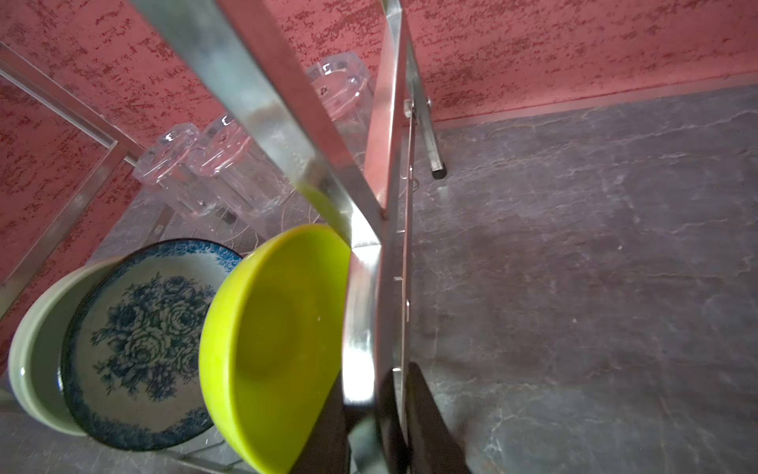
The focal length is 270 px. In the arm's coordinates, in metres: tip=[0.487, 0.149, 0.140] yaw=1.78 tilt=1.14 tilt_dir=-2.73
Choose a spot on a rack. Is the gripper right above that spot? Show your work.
Rack: at (227, 38)
Spot straight below the gripper: (444, 410)
Error right in the image ≈ 0.016 m (measured in the arm's xy plane; from this camera angle, the point appears left of the landing spot)
Error up in the image ≈ 0.031 m
Image right, in the arm's axes = (cos(yaw), sin(yaw)) = (cos(1.78), sin(1.78)) = (-0.208, 0.978)
Image up, in the arm's axes = (-sin(yaw), cos(yaw)) = (-0.978, -0.208)
Move = error right × image right + error up × image up = 0.016 × (-0.208, 0.978) + 0.031 × (-0.978, -0.208) = (-0.034, 0.009) m
Goal = tip + move = (0.487, 0.149) + (-0.034, 0.009) = (0.453, 0.158) m
Distance to move = √((-0.034)² + 0.009²) = 0.035 m
Lined up (within 0.02 m)? 0.035 ≥ 0.02, so no
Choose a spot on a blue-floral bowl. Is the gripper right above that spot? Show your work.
Blue-floral bowl: at (132, 394)
Spot straight below the gripper: (444, 410)
Error right in the image ≈ -0.171 m
Error up in the image ≈ 0.007 m
Image right, in the arm's axes = (cos(yaw), sin(yaw)) = (cos(1.78), sin(1.78)) = (-0.208, 0.978)
Image up, in the arm's axes = (-sin(yaw), cos(yaw)) = (-0.978, -0.208)
Move = error right × image right + error up × image up = -0.171 × (-0.208, 0.978) + 0.007 × (-0.978, -0.208) = (0.029, -0.169) m
Goal = tip + move = (0.487, 0.149) + (0.029, -0.169) = (0.516, -0.020) m
Distance to move = √(0.029² + (-0.169)²) = 0.171 m
Lined up (within 0.02 m)? 0.171 ≥ 0.02, so no
